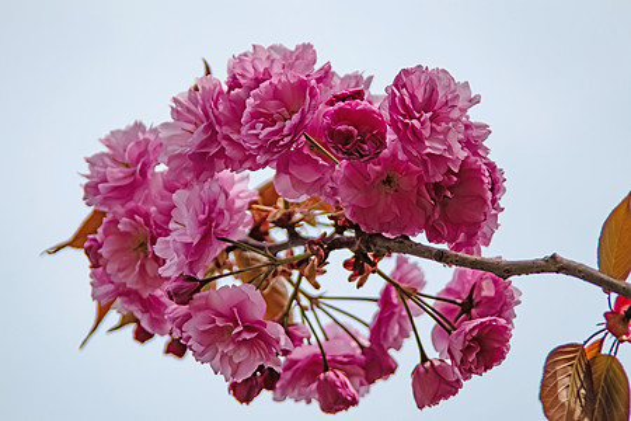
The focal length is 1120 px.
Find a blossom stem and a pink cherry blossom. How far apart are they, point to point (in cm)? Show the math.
Blossom stem: at (419, 303), depth ≈ 51.5 cm
Pink cherry blossom: at (233, 331), depth ≈ 47.3 cm
Difference in the image plane ≈ 8.3 cm
Depth difference = 51.5 − 47.3 = 4.2 cm
Distance = √(difference in the image plane² + depth difference²) = √(8.3² + 4.2²) = 9.3 cm
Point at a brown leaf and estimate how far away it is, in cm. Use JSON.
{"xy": [82, 232], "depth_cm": 60.3}
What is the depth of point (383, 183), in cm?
45.4
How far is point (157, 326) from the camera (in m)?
0.54
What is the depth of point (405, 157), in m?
0.45
